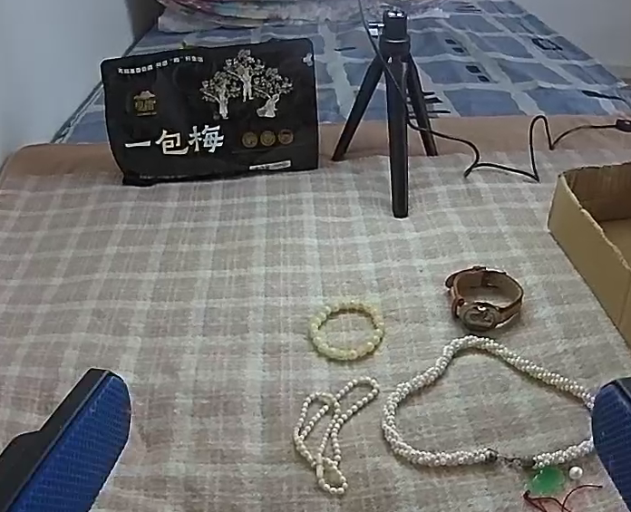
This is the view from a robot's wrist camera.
[request] Which one is closer up, the surface at (312, 181) or the surface at (460, 8)?
[reply] the surface at (312, 181)
[request] the depth at the surface at (311, 198), in millimeters? No need to be exact.
[reply] 582 millimetres
[request] the camera and the surface at (284, 396) less than 170 millimetres apart?
[reply] no
[request] Find which of the surface at (623, 136) and the surface at (352, 400) lies farther from the camera.
[reply] the surface at (623, 136)
[request] Depth reading at the surface at (415, 134), in millimeters? No need to be exact.
[reply] 694 millimetres
[request] Estimate the real-world distance between the surface at (415, 134) and the surface at (460, 8). Answer in millimeters. No need to be exact.
[reply] 868 millimetres
